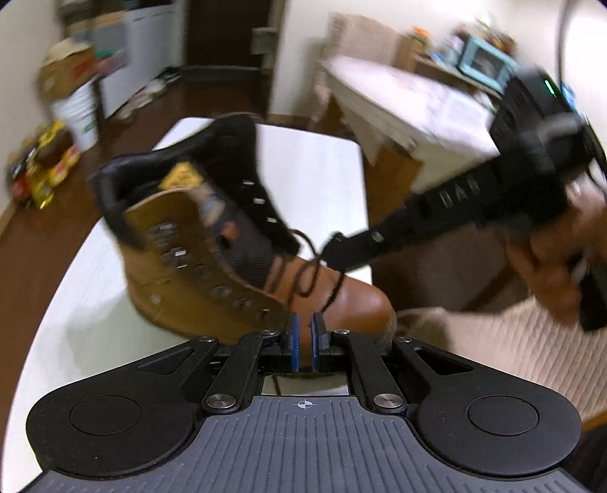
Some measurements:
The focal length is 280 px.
1. Say whether pixel (176, 269) is located less than 0.33m from the camera that shot this.
yes
2. Say whether pixel (307, 51) is located less than 1m from the camera that shot this.
no
3. Say whether pixel (119, 305) is located less than 0.2m from the camera that shot this.
no
4. Say whether pixel (432, 256) is located less than 0.6m from the camera that shot this.
no
5. Say whether pixel (192, 27) is located less than 4m from the camera that shot this.
yes
6. Say whether pixel (304, 253) is located less than 0.2m from the camera that shot this.
no
7. Pixel (331, 53) closer than 0.54m to the lens?
no
